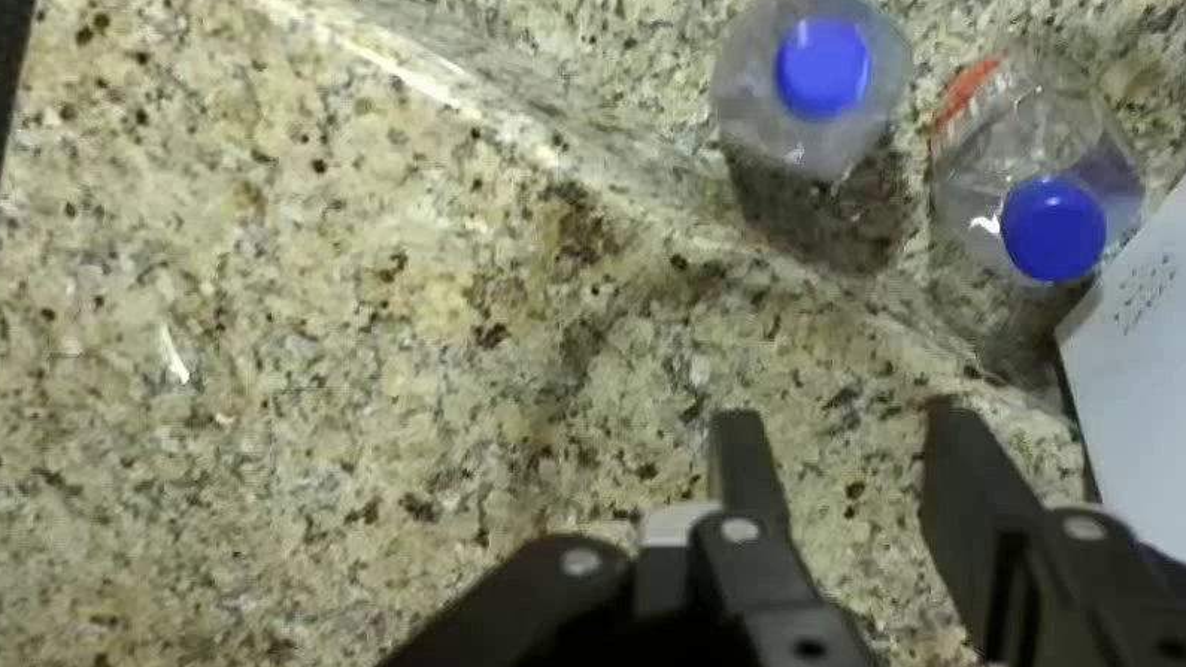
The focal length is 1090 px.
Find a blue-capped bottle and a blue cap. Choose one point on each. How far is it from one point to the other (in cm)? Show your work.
Blue-capped bottle: at (1039, 191), depth ~ 34.3 cm
Blue cap: at (819, 49), depth ~ 33.8 cm
Difference in the image plane ~ 8.2 cm
Depth difference = 34.3 - 33.8 = 0.5 cm
Total distance = sqrt(difference in the image plane**2 + depth difference**2) = sqrt(8.2**2 + 0.5**2) = 8.2 cm
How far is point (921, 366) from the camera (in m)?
0.439
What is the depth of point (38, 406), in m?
0.538
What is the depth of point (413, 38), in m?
0.442
